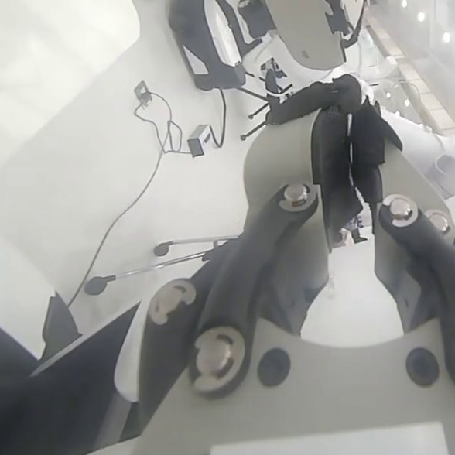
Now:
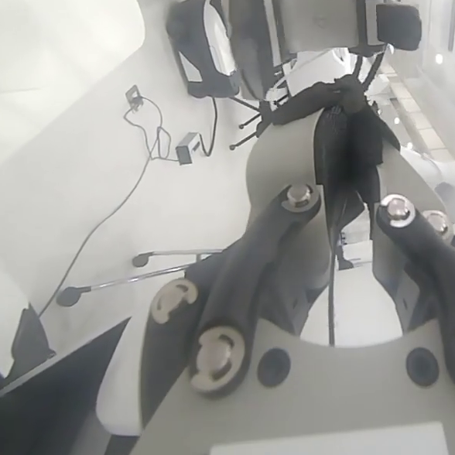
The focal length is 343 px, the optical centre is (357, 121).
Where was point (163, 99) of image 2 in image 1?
[171, 93]
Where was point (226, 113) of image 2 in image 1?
[235, 104]
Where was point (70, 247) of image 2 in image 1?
[93, 239]
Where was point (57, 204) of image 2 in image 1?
[77, 199]
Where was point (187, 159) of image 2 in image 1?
[199, 151]
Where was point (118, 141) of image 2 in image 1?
[131, 137]
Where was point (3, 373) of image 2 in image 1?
[36, 355]
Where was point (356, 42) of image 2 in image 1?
moved
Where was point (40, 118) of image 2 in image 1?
[42, 114]
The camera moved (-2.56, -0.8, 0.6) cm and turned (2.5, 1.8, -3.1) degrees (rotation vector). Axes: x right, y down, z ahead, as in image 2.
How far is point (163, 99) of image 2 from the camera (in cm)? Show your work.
In image 1: (171, 93)
Lens distortion: small
Corrected for the turn = (171, 93) rotated by (-2.5, -1.8, 3.1) degrees = (159, 97)
Shift in x = 159 − 163 = -4 px, too small to triangulate
Depth ≈ 211.3 cm
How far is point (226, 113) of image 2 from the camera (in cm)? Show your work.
In image 1: (235, 104)
Lens distortion: small
Corrected for the turn = (235, 104) rotated by (-2.5, -1.8, 3.1) degrees = (224, 112)
Shift in x = 224 − 226 = -2 px, too small to triangulate
Depth ≈ 319.4 cm
